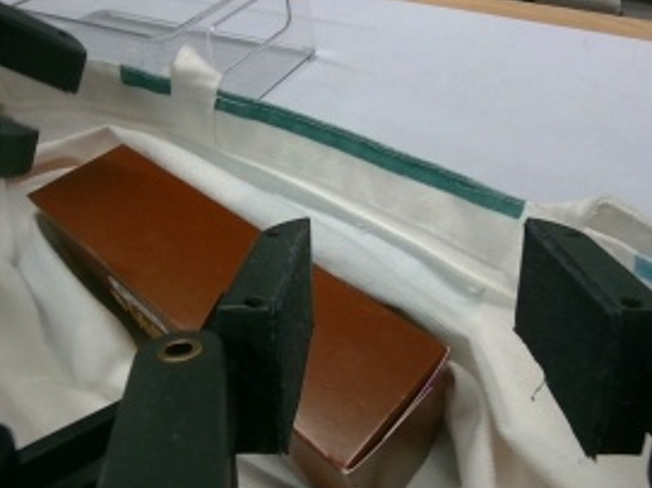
[request] How far is the carton @ (196, 241) from me, looking through this camera (centimeters)?
[reply] 20.3
[request] Quick one: the spot at pixel (241, 289) or the spot at pixel (359, 30), which is farther out from the camera?
[reply] spot at pixel (359, 30)
[request] What is the distance between the camera and the spot at pixel (441, 1) (centimeters)?
[reply] 51.5
